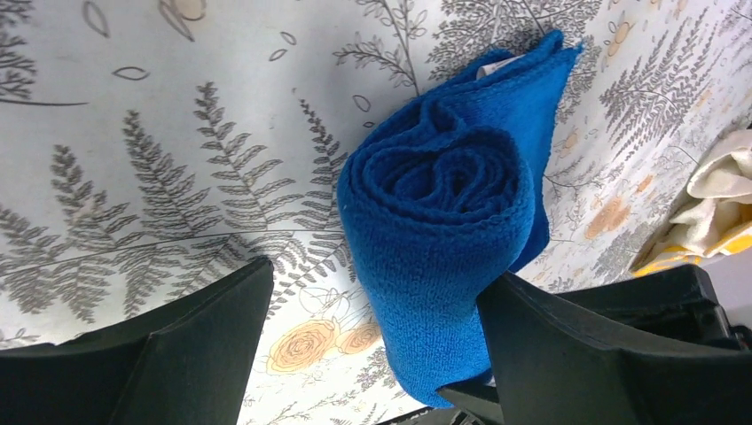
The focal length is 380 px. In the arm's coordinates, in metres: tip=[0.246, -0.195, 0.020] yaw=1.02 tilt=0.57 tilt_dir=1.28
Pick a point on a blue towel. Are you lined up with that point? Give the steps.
Blue towel: pixel (440, 194)
Going straight down, the gripper lands at: (370, 266)
Gap right in the image ≈ 0.015 m
Gap up in the image ≈ 0.040 m
Image right, in the arm's axes = (cos(yaw), sin(yaw)) = (cos(1.02), sin(1.02)) = (0.523, 0.852)
Image up, in the arm's axes = (-sin(yaw), cos(yaw)) = (-0.852, 0.523)
Move = gap right × image right + gap up × image up = 0.015 × (0.523, 0.852) + 0.040 × (-0.852, 0.523) = (-0.026, 0.034) m
Target = tip + move = (0.246, -0.195) + (-0.026, 0.034) = (0.220, -0.161) m
Length of the move = √((-0.026)² + 0.034²) = 0.043 m
Lined up (within 0.02 m)? 0.043 ≥ 0.02, so no
